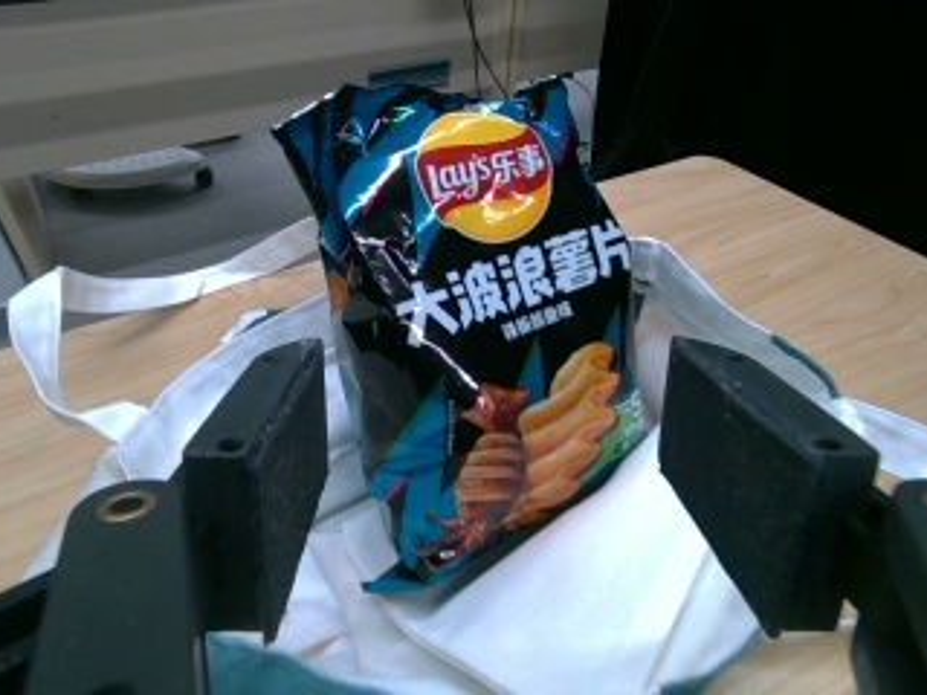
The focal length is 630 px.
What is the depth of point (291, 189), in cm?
183.4
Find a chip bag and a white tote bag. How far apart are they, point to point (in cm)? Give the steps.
Chip bag: at (473, 241), depth ≈ 24.1 cm
White tote bag: at (630, 624), depth ≈ 21.9 cm
Difference in the image plane ≈ 14.7 cm
Depth difference = 24.1 - 21.9 = 2.2 cm
Total distance = √(difference in the image plane² + depth difference²) = √(14.7² + 2.2²) = 14.9 cm
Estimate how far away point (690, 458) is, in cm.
9.3
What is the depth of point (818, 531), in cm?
7.0
